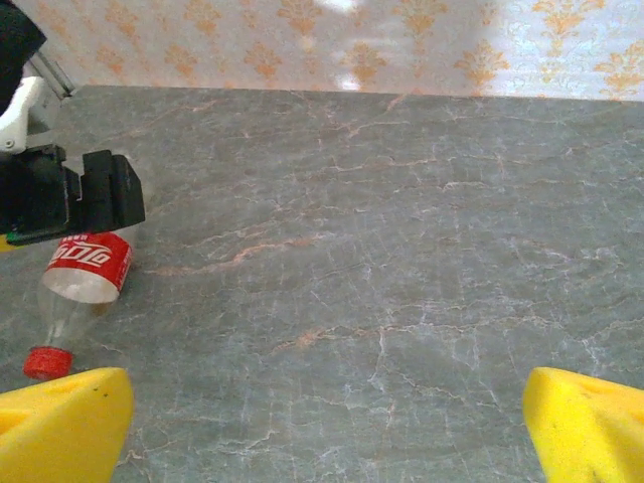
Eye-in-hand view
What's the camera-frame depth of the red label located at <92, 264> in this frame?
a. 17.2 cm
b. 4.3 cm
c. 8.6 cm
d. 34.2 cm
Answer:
d
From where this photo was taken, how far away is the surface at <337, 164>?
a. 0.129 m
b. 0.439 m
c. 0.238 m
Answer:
b
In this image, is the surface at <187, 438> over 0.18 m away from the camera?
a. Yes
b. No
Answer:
a
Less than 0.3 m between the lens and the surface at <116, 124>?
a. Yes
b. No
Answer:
b
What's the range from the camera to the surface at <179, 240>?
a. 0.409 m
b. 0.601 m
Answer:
a
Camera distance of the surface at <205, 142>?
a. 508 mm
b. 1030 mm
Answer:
a
